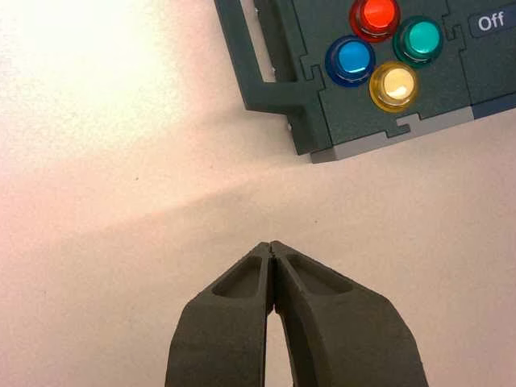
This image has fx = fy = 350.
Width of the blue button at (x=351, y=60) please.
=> ~3.1 centimetres
